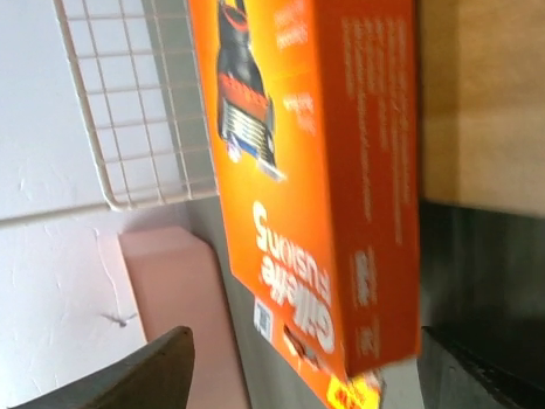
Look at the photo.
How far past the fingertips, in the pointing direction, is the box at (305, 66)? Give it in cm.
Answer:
1.4 centimeters
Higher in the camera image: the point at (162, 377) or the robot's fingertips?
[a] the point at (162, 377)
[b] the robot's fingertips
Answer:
[b]
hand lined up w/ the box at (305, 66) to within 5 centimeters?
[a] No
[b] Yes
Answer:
[a]
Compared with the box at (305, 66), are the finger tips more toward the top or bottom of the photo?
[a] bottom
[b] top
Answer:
[a]
